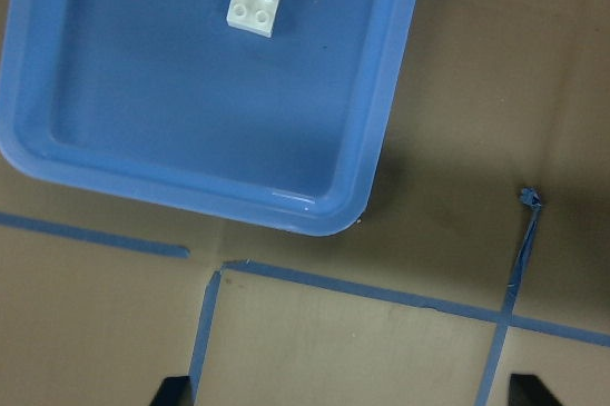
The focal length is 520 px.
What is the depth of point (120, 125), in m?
0.387
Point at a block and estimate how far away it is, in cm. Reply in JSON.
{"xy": [254, 6], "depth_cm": 36.2}
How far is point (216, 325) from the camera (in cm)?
41.5
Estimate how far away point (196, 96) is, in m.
0.388
